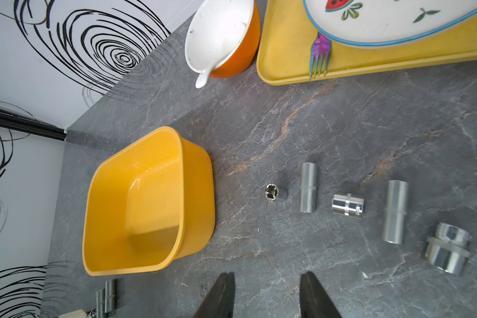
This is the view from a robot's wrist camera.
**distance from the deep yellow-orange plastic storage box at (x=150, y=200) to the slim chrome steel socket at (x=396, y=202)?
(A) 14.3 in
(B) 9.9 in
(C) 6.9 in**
A

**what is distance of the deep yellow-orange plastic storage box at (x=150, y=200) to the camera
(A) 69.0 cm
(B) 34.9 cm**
B

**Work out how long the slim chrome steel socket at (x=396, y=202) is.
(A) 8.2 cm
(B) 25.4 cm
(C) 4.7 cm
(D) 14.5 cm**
C

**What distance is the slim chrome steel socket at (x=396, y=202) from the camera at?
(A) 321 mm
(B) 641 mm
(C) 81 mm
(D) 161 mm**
D

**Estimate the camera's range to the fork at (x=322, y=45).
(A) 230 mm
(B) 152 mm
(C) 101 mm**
A

